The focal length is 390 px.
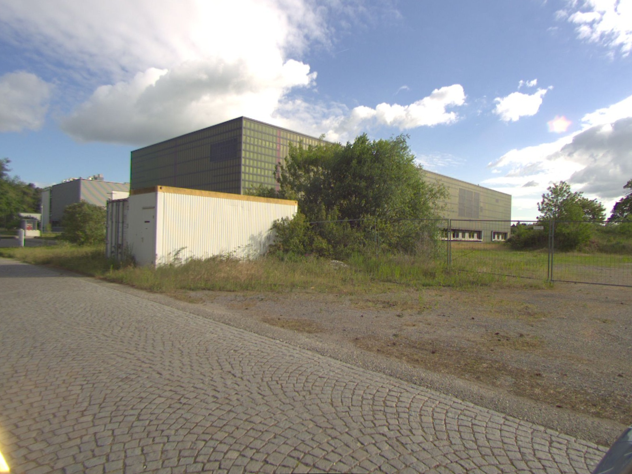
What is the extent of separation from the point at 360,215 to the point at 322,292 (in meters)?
10.9

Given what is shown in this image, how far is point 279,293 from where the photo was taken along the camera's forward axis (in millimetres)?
9125

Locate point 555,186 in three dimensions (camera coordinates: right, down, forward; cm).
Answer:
(2856, -584, 4607)

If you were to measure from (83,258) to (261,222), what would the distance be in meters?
6.45

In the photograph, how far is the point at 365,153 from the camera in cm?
2025

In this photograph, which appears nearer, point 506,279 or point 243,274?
point 243,274

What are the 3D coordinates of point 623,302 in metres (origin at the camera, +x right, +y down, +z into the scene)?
(7.04, 1.44, 8.81)

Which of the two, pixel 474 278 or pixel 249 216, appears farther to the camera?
pixel 249 216

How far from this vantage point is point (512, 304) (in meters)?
8.50

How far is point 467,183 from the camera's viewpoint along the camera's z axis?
63.1m

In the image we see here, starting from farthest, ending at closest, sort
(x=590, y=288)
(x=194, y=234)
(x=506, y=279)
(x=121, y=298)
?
(x=194, y=234) > (x=506, y=279) > (x=590, y=288) > (x=121, y=298)

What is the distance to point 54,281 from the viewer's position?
10900 millimetres

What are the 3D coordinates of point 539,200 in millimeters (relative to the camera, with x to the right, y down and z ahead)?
(27057, -4204, 46739)

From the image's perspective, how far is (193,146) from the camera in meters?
37.0

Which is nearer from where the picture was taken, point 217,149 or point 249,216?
point 249,216

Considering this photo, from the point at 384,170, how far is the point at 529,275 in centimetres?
887

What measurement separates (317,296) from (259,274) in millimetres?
3098

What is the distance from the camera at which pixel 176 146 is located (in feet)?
129

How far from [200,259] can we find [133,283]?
2671 mm

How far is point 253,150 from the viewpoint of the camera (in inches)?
1277

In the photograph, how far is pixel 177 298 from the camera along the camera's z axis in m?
8.62

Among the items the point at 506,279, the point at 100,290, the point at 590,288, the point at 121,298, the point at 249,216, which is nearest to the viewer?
the point at 121,298

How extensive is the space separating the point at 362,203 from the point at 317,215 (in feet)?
14.2
